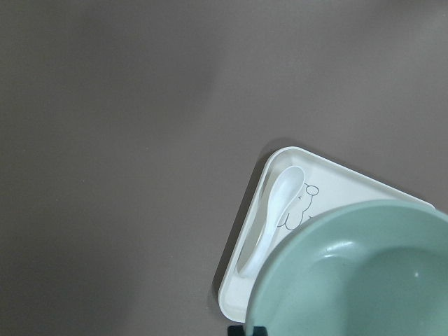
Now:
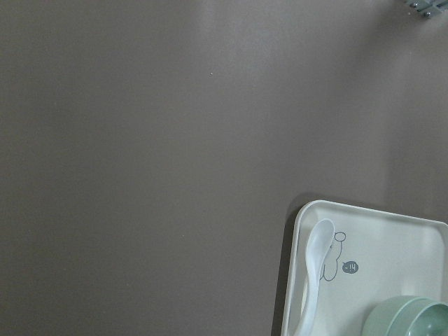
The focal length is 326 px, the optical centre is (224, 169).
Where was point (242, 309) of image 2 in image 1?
[194, 233]
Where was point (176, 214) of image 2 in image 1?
[143, 126]
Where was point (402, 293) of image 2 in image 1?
hidden
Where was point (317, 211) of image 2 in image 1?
[293, 159]
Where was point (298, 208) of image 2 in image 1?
[273, 151]
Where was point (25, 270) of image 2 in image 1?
out of view
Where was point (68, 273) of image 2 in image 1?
[26, 156]
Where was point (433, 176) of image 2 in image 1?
[434, 154]
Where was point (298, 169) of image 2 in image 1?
[282, 111]
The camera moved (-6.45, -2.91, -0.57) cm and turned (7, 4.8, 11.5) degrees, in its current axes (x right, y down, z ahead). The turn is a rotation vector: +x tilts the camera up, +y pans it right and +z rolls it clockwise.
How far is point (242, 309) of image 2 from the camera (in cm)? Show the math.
In image 1: (194, 233)
Lens distortion: small
With the camera's turn undone = (194, 233) rotated by (-7, -4.8, -11.5) degrees = (183, 284)
Shift in x = 183 − 242 = -59 px
Pixels from centre = 183 − 224 = -41 px
Depth = (focal length × move right − pixels from centre × move ahead) / shift = (326 × (-6.45) − (-41) × (-0.57)) / (-59) = (-2102.7 − 23.37) / (-59) = -2126.07 / (-59) = 36.0 cm
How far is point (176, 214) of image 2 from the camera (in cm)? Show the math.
In image 1: (143, 126)
Lens distortion: small
With the camera's turn undone = (143, 126) rotated by (-7, -4.8, -11.5) degrees = (111, 185)
Shift in x = 111 − 176 = -65 px
Pixels from centre = 111 − 224 = -113 px
Depth = (focal length × move right − pixels from centre × move ahead) / shift = (326 × (-6.45) − (-113) × (-0.57)) / (-65) = (-2102.7 − 64.41) / (-65) = -2167.11 / (-65) = 33.3 cm
